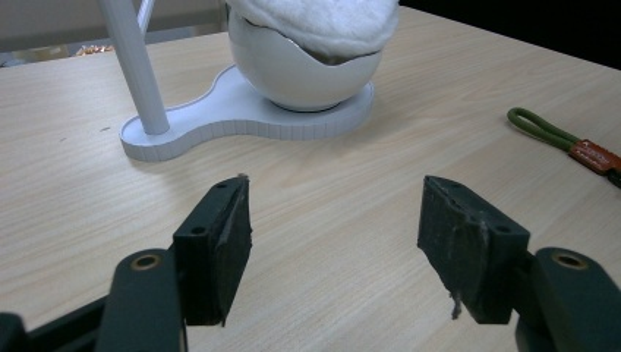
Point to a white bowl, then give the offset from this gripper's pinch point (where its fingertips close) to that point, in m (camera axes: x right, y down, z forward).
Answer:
[305, 69], offset (-0.013, -0.086, 0.120)

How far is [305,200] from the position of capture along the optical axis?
0.223 meters

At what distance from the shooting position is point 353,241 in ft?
0.647

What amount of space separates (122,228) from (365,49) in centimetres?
20.9

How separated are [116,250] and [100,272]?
15 millimetres

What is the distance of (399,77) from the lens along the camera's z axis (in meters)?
0.394

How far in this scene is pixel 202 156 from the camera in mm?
257

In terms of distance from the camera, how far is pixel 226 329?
0.154 m

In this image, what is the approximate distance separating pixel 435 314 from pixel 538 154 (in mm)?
200

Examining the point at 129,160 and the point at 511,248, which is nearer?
the point at 511,248

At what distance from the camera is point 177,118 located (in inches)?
10.77

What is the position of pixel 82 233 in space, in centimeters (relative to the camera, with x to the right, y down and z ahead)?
(-14.0, 3.5, 19.3)

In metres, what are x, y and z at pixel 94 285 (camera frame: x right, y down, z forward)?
(-0.115, 0.058, 0.168)

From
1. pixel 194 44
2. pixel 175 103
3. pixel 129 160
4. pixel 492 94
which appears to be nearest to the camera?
pixel 129 160

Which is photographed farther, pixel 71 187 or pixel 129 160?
pixel 129 160

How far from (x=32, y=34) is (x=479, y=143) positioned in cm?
144.9

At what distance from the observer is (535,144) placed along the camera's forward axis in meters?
0.290

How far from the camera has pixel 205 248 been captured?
0.222ft
